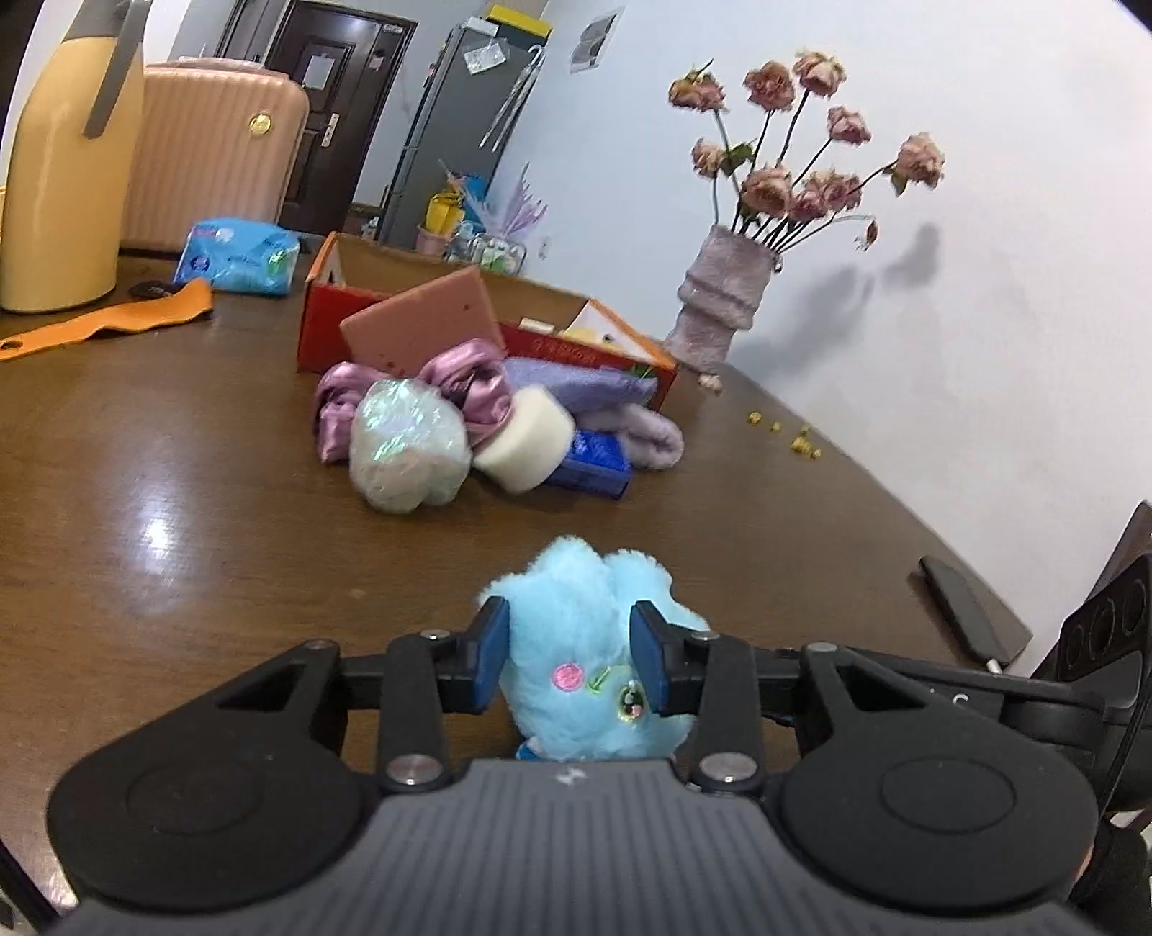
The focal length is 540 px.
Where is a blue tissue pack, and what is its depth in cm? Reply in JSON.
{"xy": [237, 256], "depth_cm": 43.0}
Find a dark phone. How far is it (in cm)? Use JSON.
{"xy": [962, 609], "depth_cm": 42.7}
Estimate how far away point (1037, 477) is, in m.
0.53
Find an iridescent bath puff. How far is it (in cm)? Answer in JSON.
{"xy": [407, 454], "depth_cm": 25.8}
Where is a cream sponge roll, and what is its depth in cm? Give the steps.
Pixel: (523, 447)
Edges: (498, 483), (556, 401)
Apparent span = sqrt((556 - 498)**2 + (483 - 401)**2) = 100 px
Actual span ~ 6.0 cm
Distance from the camera = focal length * actual span / apparent span = 540 * 6.0 / 100 = 32.4 cm
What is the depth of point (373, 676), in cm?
9.2
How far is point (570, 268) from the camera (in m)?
1.80
